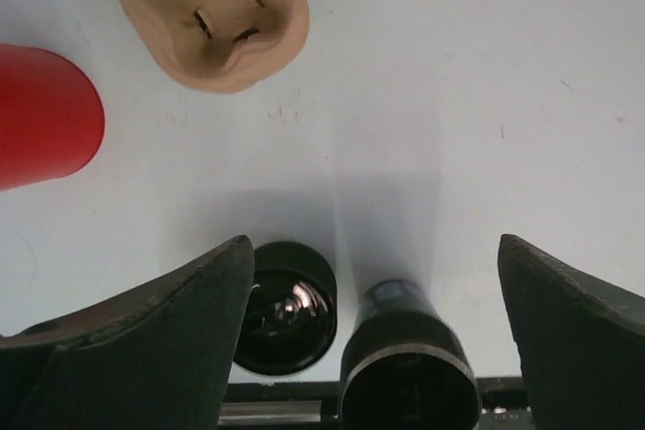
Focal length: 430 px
1. In the camera image, if the gripper moves a little to the right, is it moving away from or toward the red cup?
away from
2. After a horizontal flip of the picture, would the red cup sit further to the left or right than the brown pulp cup carrier?
right
3. If the photo is revealed on screen with an upward wipe, which of the brown pulp cup carrier or the red cup shows up first?
the red cup
4. If this photo were placed immediately to the right of another photo, would the brown pulp cup carrier be closer to the join than to this photo's outer edge?
yes
